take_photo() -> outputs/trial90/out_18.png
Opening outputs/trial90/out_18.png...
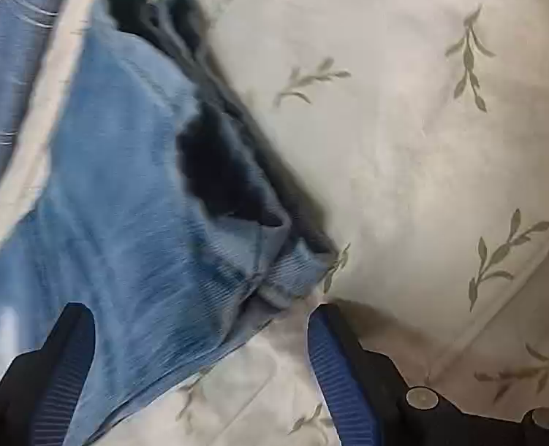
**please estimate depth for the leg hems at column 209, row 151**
0.131 meters

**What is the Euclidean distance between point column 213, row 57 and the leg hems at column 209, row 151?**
0.047 meters

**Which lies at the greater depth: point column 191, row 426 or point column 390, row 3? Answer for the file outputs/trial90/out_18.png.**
point column 191, row 426

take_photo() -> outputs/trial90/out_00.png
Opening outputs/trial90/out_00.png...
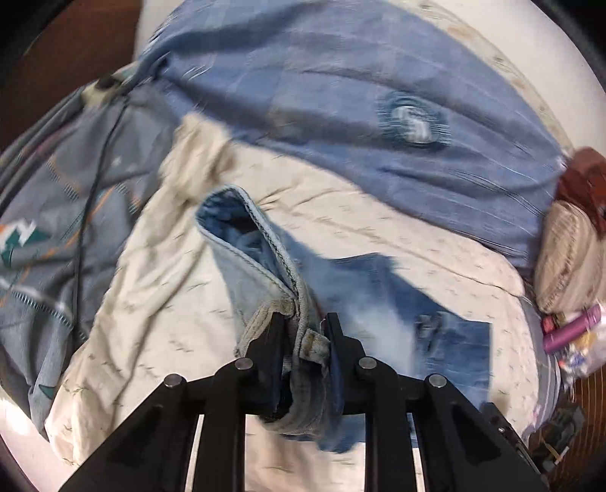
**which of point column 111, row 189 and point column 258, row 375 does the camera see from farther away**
point column 111, row 189

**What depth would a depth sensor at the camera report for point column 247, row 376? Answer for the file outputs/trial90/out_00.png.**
0.069 meters

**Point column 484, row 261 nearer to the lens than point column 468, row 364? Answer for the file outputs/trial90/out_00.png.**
no

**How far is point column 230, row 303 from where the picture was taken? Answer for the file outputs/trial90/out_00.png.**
0.218 meters

